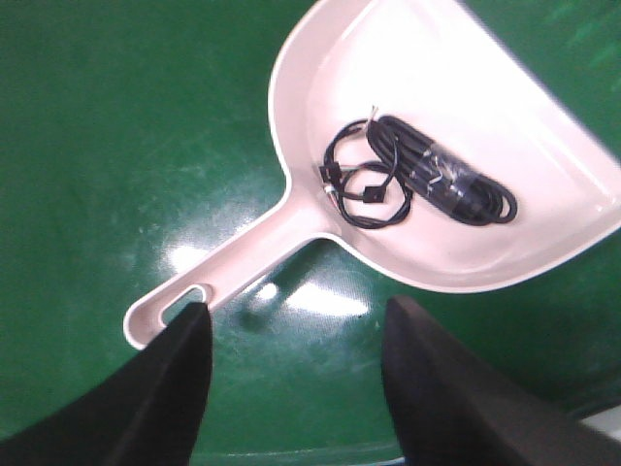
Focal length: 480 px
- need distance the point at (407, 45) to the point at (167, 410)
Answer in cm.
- 31.8cm
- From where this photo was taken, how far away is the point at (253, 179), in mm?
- 359mm
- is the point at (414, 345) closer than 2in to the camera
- No
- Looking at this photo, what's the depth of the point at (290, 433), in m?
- 0.333m
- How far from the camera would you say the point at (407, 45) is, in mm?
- 343mm
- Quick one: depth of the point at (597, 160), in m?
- 0.305m
